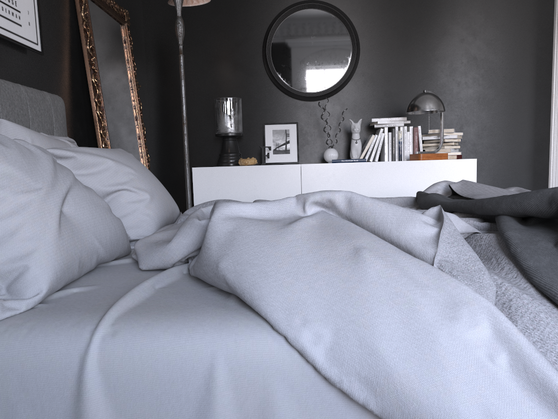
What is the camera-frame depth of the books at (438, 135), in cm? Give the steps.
Opposite edges: (423, 136), (463, 135)
Real span across the view ~ 36.9 cm
Span in the image = sqrt((463 - 423)**2 + (136 - 135)**2) = 40 px
Focal length ~ 480 px
Distance from the camera = focal length * real span / span in the image = 480 * 36.9 / 40 = 442.8 cm
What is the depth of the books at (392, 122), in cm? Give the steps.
Opposite edges: (370, 123), (410, 121)
Real span across the view ~ 36.8 cm
Span in the image = sqrt((410 - 370)**2 + (123 - 121)**2) = 40 px
Distance from the camera = focal length * real span / span in the image = 480 * 36.8 / 40 = 441.6 cm
